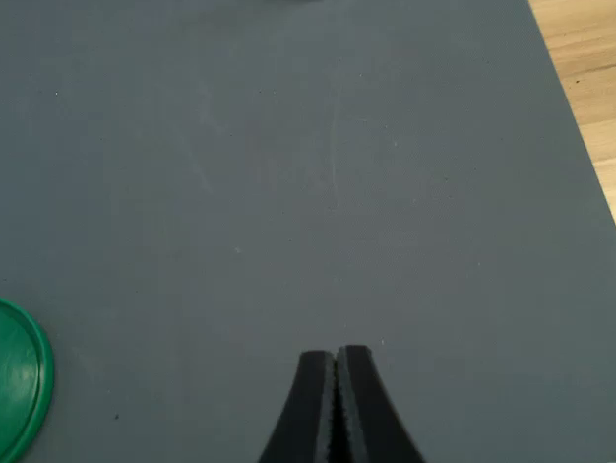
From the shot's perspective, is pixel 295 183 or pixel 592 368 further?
pixel 295 183

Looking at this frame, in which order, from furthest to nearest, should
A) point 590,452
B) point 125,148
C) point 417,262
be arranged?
point 125,148 → point 417,262 → point 590,452

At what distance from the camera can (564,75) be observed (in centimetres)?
29.8

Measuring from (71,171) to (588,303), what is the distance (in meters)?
0.257

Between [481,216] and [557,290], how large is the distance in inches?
1.78

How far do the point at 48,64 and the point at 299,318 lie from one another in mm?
210

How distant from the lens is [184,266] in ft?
0.940

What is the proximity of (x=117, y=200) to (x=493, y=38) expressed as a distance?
20.9 centimetres

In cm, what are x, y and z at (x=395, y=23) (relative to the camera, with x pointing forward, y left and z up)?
(32.1, -4.6, 11.1)

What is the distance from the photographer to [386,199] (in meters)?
0.284

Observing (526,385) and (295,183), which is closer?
(526,385)

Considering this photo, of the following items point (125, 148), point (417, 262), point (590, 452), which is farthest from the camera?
point (125, 148)

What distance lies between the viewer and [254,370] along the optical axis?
263mm

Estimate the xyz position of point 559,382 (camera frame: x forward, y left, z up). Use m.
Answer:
(0.244, -0.102, -0.061)

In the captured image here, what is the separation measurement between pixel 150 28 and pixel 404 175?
0.172 m

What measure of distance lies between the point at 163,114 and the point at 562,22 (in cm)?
21.2

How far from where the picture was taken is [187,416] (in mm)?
261

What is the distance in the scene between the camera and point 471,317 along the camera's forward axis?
0.259m

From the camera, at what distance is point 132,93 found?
32.8cm

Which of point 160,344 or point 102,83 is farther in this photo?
point 102,83

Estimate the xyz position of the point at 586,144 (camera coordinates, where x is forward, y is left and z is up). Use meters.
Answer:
(0.283, -0.131, 0.041)

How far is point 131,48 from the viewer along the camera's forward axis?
33.9 centimetres

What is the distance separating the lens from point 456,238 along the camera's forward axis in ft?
0.894
